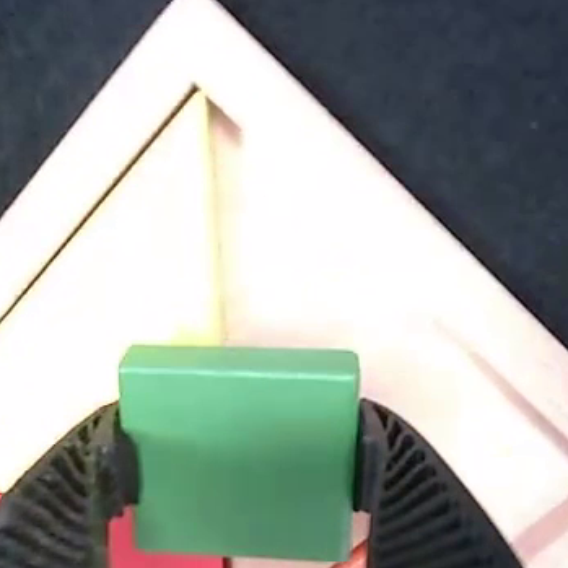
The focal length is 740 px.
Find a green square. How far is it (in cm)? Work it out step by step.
Pixel: (244, 433)
Endpoints: (136, 449), (353, 455)
Span in the image = sqrt((353 - 136)^2 + (455 - 449)^2) = 217 px
True span ≈ 3.6 cm
Distance = focal length * true span / span in the image = 740 * 3.6 / 217 = 12.3 cm
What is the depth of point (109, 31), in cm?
11.6
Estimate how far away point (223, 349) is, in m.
0.123
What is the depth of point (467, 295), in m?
0.128
